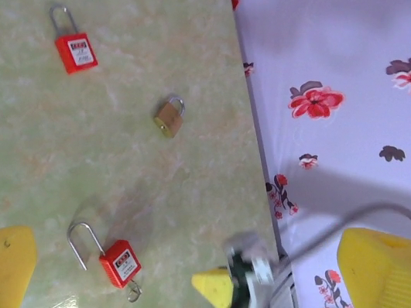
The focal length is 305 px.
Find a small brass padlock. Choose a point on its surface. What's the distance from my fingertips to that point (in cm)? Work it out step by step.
Where the fingertips would meet: pixel (186, 223), depth ≈ 9.5 cm
Small brass padlock: pixel (168, 117), depth ≈ 49.7 cm
Forward = object depth - fingertip depth = 49.7 - 9.5 = 40.2 cm
Right of the fingertips ≈ -2.3 cm
Down from the fingertips ≈ -4.8 cm
Straight-line distance = √(forward² + right² + down²) = √(40.2² + (-2.3)² + (-4.8)²) = 40.6 cm
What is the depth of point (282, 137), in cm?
74.4
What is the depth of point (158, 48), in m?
0.527
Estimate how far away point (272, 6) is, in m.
0.720
